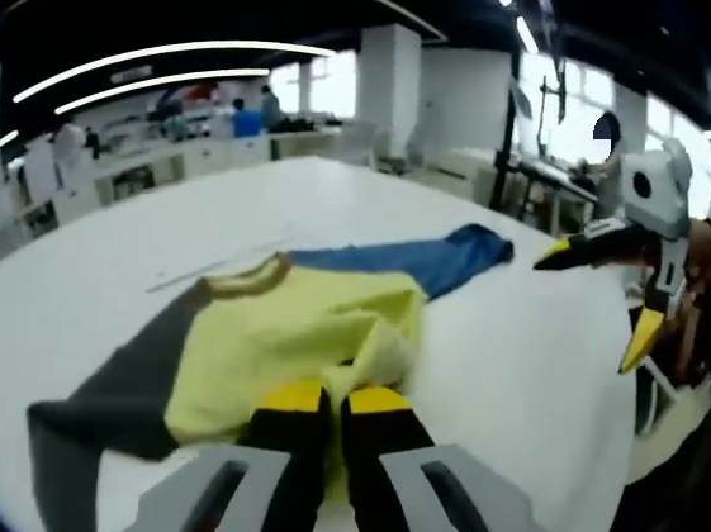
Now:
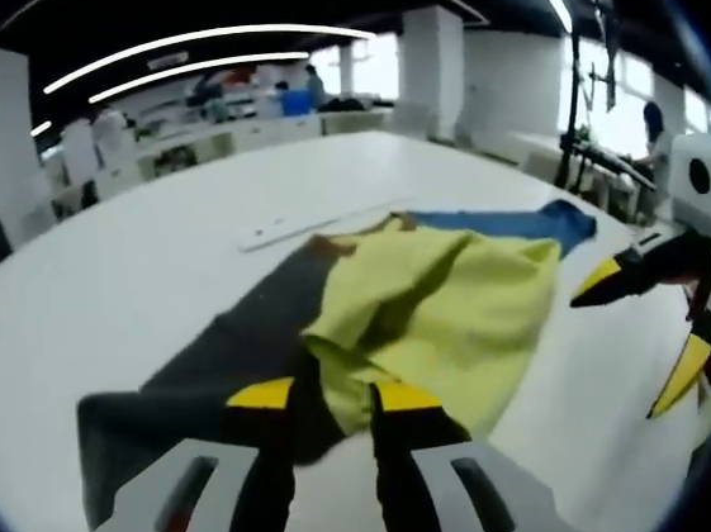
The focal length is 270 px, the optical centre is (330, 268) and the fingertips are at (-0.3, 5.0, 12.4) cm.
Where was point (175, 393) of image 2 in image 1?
[103, 402]
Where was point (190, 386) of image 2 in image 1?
[116, 399]
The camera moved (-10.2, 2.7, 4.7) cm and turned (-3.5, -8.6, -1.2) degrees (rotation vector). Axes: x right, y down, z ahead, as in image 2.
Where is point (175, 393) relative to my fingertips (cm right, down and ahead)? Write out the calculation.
Match in image 1: (103, 402)
Lens distortion: too large to triangulate
Depth ≈ 14.1 cm
Right of the camera ≈ -10.1 cm
Down from the camera ≈ 8.2 cm
From the fingertips = (right, down, depth) - fingertips = (-10.1, 8.2, 14.1) - (-0.3, 5.0, 12.4) = (-9.8, 3.2, 1.7) cm
Would closing now pinch that exact spot? no
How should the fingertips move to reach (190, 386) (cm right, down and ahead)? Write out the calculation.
Match in image 1: (116, 399)
Lens distortion: too large to triangulate
Depth ≈ 15.2 cm
Right of the camera ≈ -9.4 cm
Down from the camera ≈ 8.0 cm
From the fingertips = (right, down, depth) - fingertips = (-9.4, 8.0, 15.2) - (-0.3, 5.0, 12.4) = (-9.1, 3.0, 2.8) cm
Would closing now pinch that exact spot? no
